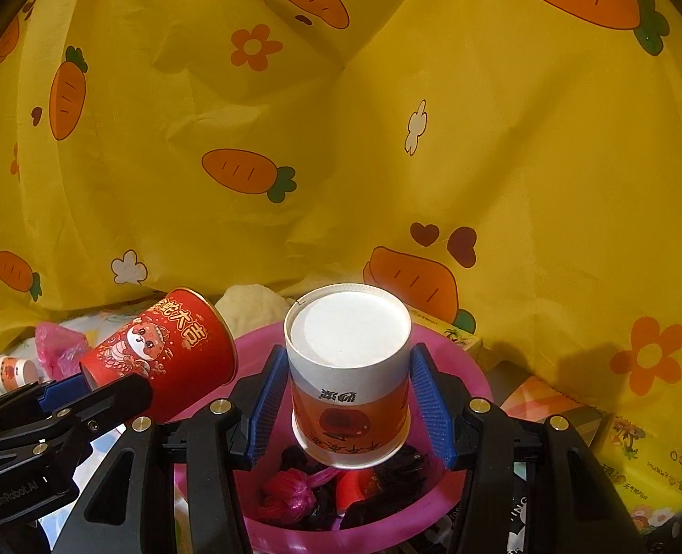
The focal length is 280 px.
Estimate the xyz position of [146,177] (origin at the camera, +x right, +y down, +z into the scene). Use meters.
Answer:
(-0.320, -0.165, 0.366)

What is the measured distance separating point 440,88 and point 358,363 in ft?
1.012

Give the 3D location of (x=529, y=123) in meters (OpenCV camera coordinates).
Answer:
(0.171, -0.143, 0.189)

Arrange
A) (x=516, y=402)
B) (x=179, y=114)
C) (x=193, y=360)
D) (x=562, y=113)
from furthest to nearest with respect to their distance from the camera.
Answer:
(x=179, y=114) > (x=516, y=402) > (x=562, y=113) > (x=193, y=360)

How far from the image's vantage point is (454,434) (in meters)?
0.065

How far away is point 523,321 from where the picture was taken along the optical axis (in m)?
0.263

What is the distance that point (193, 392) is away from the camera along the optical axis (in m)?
0.130

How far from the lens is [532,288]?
0.805ft

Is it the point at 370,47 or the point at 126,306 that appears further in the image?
the point at 126,306

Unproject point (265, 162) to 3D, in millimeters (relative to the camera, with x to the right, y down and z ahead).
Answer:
(-130, -196, 445)

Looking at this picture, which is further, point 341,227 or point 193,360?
point 341,227

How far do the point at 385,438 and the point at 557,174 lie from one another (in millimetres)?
252

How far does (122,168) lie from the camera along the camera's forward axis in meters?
0.327

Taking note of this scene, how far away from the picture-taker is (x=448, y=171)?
0.278 metres

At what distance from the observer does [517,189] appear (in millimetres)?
230

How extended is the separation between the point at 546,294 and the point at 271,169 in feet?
1.459

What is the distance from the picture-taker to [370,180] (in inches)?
16.15

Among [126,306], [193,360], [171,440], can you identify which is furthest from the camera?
[126,306]

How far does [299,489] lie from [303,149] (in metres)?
0.477

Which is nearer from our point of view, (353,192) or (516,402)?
(516,402)

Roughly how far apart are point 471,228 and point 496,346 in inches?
5.80

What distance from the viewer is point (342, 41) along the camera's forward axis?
1.096ft

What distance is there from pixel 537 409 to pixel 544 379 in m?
0.054
